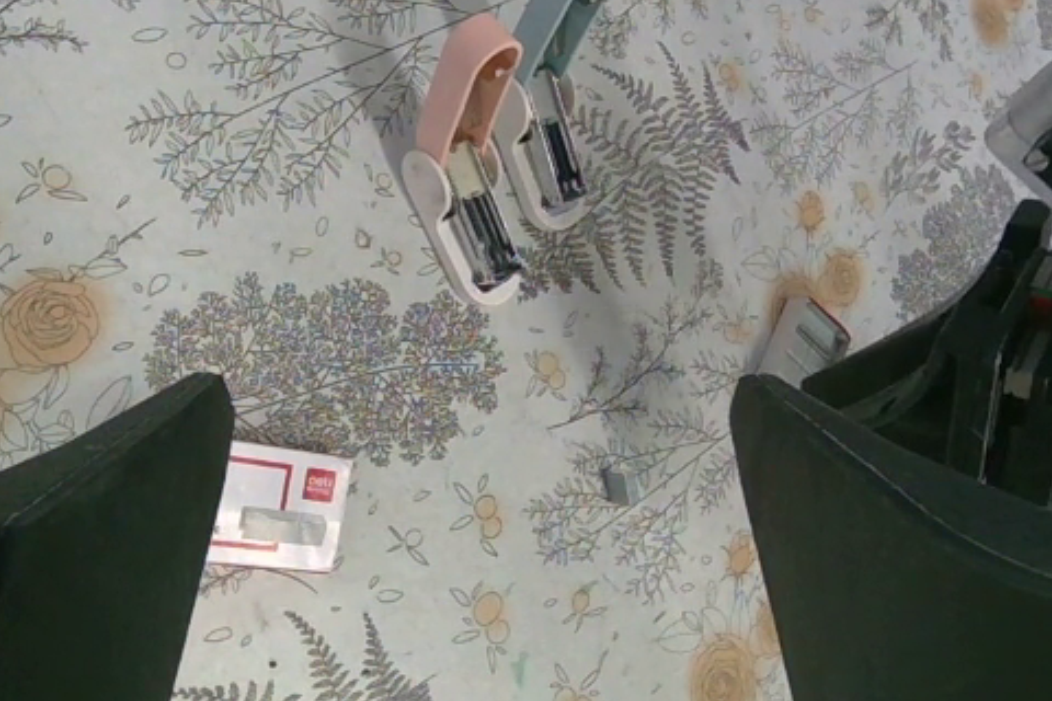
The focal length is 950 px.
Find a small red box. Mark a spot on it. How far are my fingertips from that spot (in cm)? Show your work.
Where the fingertips would meet: pixel (485, 383), depth ≈ 14.9 cm
Small red box: pixel (283, 507), depth ≈ 29.4 cm
Forward = object depth − fingertip depth = 29.4 − 14.9 = 14.5 cm
Right of the fingertips ≈ -6.5 cm
Down from the fingertips ≈ 5.7 cm
Distance = √(forward² + right² + down²) = √(14.5² + (-6.5)² + 5.7²) = 16.9 cm
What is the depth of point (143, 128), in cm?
30.1
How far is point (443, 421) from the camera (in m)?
0.347
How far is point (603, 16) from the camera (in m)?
0.414
